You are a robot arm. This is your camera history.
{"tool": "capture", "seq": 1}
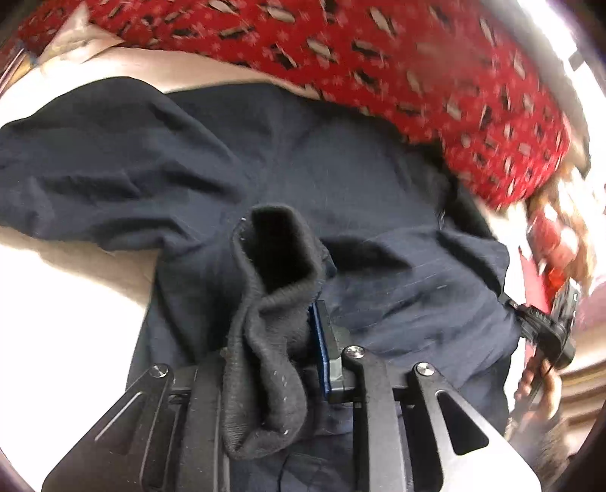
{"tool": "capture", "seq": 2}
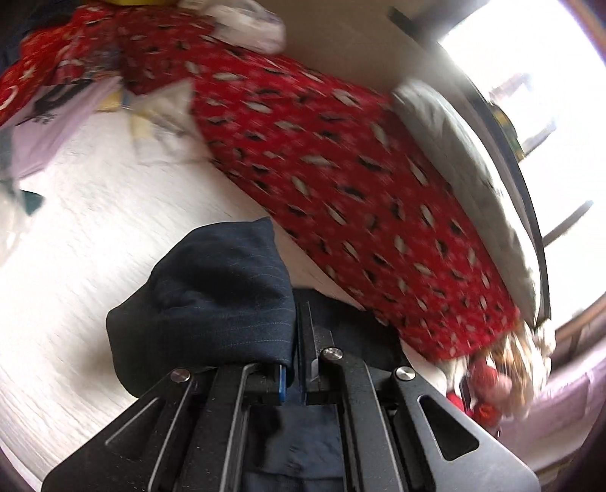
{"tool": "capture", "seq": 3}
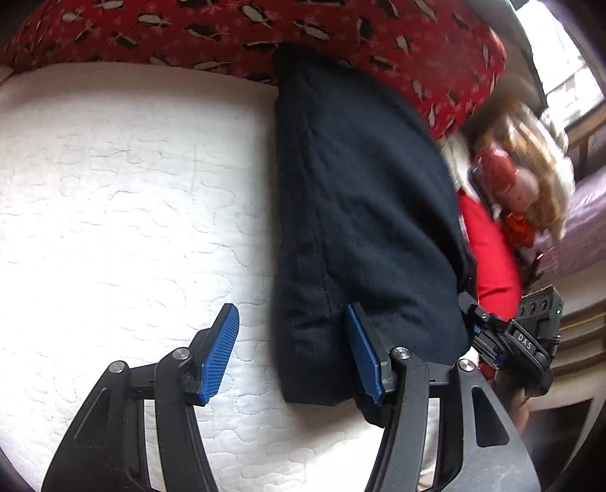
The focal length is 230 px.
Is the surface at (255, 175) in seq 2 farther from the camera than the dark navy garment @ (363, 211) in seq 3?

yes

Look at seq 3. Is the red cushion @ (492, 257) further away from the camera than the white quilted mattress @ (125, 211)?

yes

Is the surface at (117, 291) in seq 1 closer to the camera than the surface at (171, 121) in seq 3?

yes

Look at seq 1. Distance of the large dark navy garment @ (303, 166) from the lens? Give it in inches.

about 6.8 inches

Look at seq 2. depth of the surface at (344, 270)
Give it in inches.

about 19.1 inches

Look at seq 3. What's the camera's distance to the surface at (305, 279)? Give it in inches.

about 4.9 inches

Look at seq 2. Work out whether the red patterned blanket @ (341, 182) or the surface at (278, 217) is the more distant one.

the surface at (278, 217)

